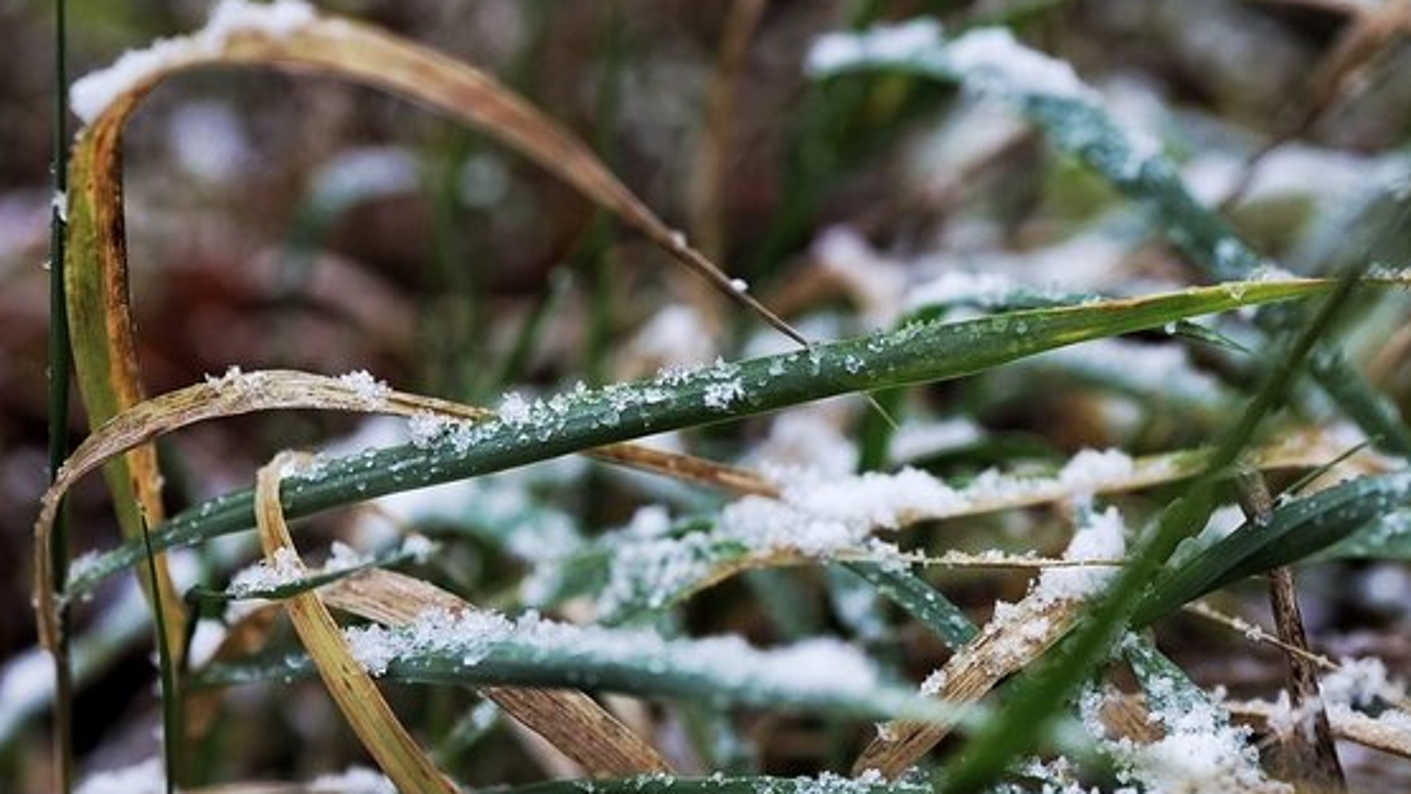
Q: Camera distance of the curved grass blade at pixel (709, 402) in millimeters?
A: 194
